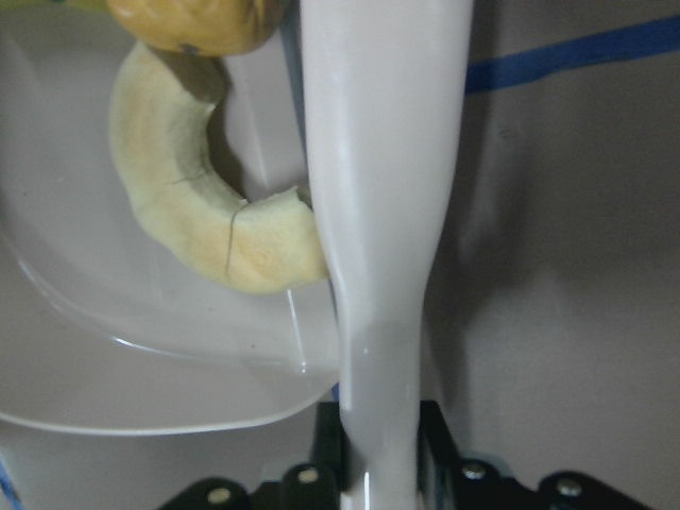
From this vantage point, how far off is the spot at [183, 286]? 20.8 centimetres
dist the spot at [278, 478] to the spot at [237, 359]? 6.5 centimetres
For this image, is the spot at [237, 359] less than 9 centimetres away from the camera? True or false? False
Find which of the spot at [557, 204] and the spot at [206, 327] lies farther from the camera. The spot at [206, 327]
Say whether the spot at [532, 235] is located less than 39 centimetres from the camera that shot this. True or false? True
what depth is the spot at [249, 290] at 18.4 centimetres
